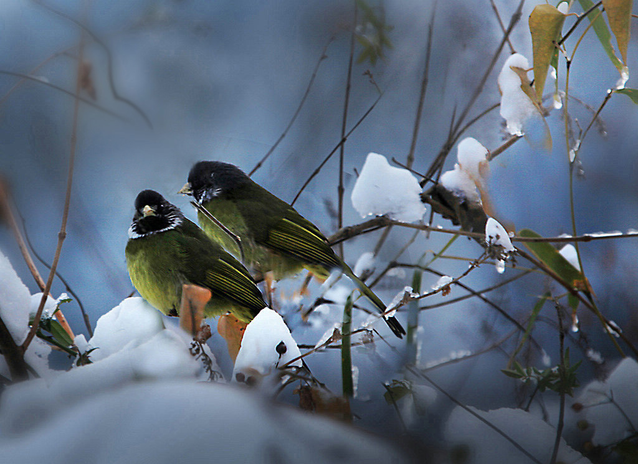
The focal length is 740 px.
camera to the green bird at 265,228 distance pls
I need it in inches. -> 23.6 in
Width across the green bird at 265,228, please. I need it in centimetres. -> 6.0 cm
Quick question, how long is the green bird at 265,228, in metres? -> 0.215 m
